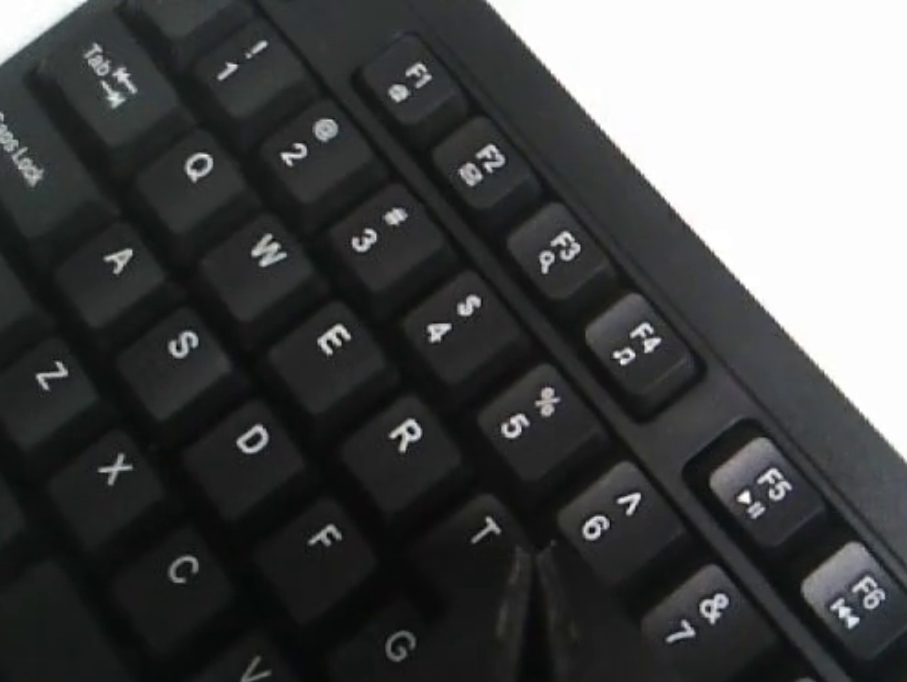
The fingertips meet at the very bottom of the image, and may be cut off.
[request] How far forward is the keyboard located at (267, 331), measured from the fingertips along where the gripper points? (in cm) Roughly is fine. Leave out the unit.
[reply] 4
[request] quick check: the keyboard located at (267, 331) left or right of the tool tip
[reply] left
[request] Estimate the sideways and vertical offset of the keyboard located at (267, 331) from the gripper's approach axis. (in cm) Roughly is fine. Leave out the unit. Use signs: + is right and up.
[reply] (-4, 3)
